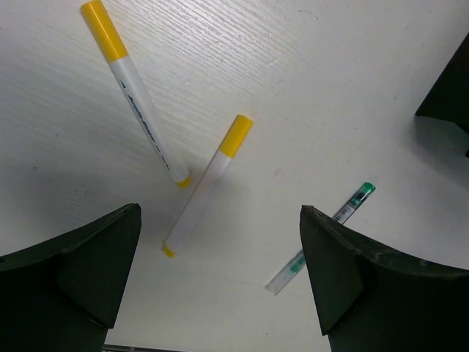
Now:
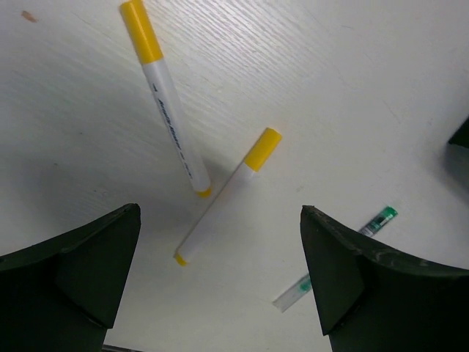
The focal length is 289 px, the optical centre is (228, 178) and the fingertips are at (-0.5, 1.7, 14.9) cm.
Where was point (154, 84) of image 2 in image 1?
[122, 81]
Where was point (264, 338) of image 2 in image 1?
[260, 323]
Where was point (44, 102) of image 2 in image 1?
[16, 107]
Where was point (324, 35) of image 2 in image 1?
[282, 21]
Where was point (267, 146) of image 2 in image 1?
[240, 132]
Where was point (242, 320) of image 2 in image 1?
[236, 307]
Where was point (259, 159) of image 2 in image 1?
[234, 146]
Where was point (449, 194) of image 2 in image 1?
[423, 165]
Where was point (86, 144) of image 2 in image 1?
[63, 145]
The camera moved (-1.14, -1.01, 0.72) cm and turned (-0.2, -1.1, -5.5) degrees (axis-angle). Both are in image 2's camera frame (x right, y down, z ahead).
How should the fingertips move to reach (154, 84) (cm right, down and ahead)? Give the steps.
Same point in image 1: (122, 81)
Lens distortion: small
Without the rotation = (122, 81) rotated by (0.2, 1.1, 5.5) degrees = (138, 71)
Parallax in x = 138 − 154 = -16 px
Pixels from centre = 138 − 228 = -90 px
Depth = (focal length × move right − pixels from centre × move ahead) / parallax = (289 × (-1.14) − (-90) × 0.72) / (-16) = (-329.46 − (-64.8)) / (-16) = -264.66 / (-16) = 16.5 cm
Right of the camera = (x − centre x) × depth / focal length = (154 − 228) × 16.5 / 289 = -4.2 cm
Down from the camera = (y − centre y) × depth / focal length = (84 − 178) × 16.5 / 289 = -5.4 cm
From the fingertips = (right, down, depth) − fingertips = (-4.2, -5.4, 16.5) − (-0.5, 1.7, 14.9) = (-3.7, -7.1, 1.6) cm
Between the fingers? no
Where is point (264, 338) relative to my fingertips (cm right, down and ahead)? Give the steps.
Same point in image 1: (260, 323)
Lens distortion: small
Without the rotation = (260, 323) rotated by (0.2, 1.1, 5.5) degrees = (252, 325)
Parallax in y = 325 − 338 = -13 px
Pixels from centre = 325 − 178 = 147 px
Depth = (focal length × move down − pixels from centre × move ahead) / parallax = (289 × (-1.01) − 147 × 0.72) / (-13) = (-291.89 − 105.84) / (-13) = -397.73 / (-13) = 30.6 cm
Right of the camera ≈ 3.8 cm
Down from the camera ≈ 17.1 cm
From the fingertips = (right, down, depth) − fingertips = (3.8, 17.1, 30.6) − (-0.5, 1.7, 14.9) = (4.3, 15.4, 15.7) cm
Between the fingers? no
